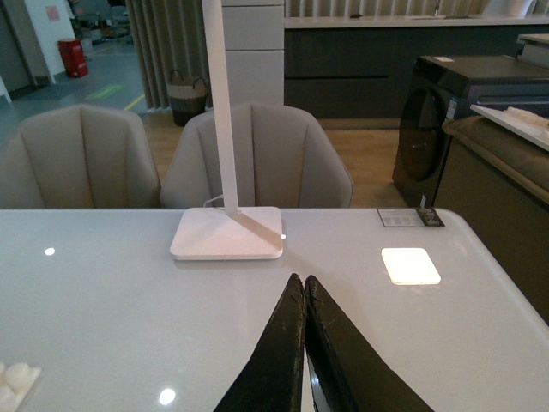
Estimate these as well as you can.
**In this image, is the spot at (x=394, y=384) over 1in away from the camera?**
Yes

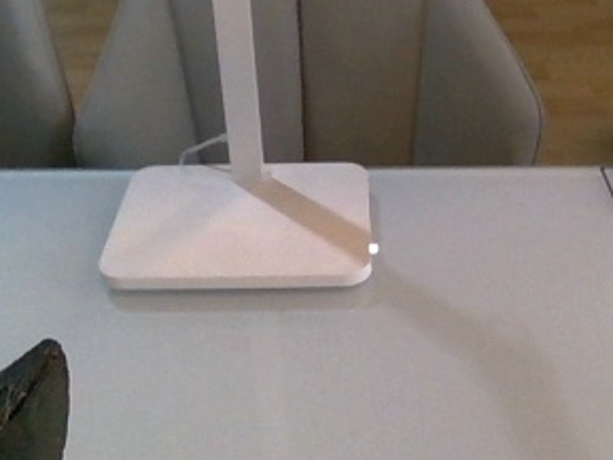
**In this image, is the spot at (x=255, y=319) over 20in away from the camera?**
Yes

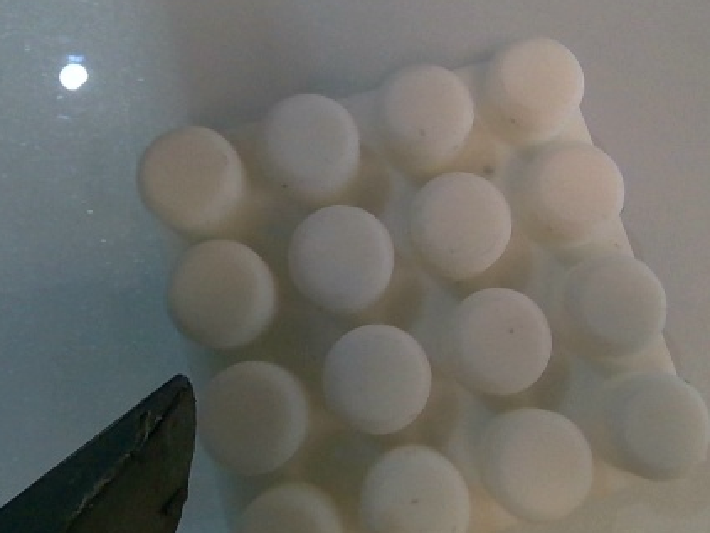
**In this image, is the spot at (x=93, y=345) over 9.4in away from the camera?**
No

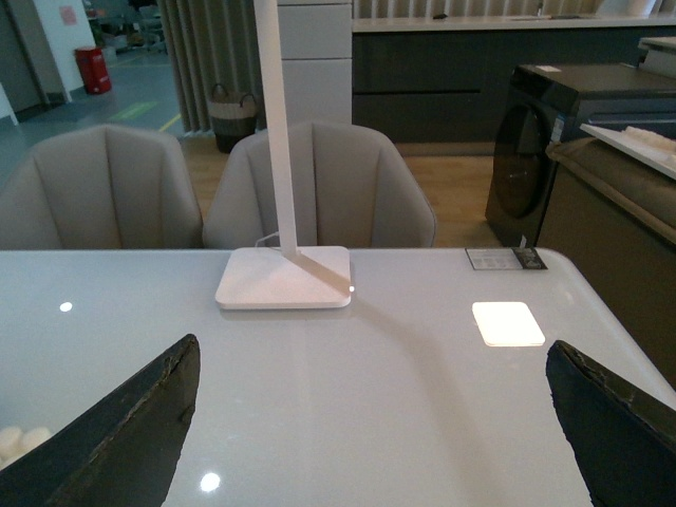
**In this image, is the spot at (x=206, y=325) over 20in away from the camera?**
Yes

